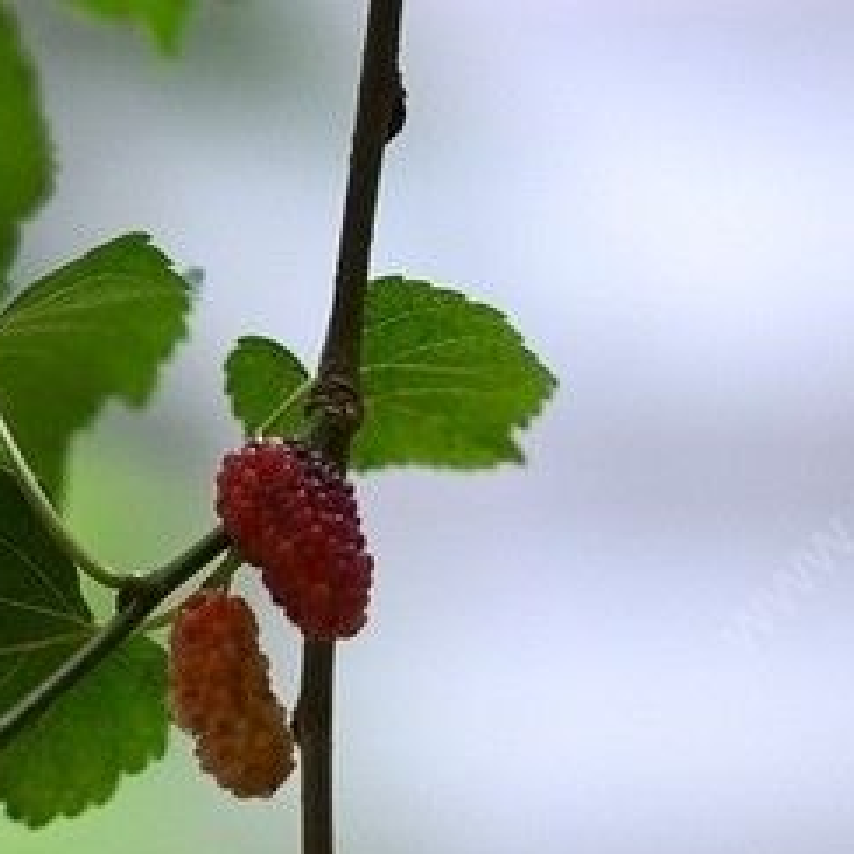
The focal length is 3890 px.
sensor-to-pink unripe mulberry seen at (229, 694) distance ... 0.358 m
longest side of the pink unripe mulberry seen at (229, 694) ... 0.020 m
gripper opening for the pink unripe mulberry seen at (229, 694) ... 0.009 m
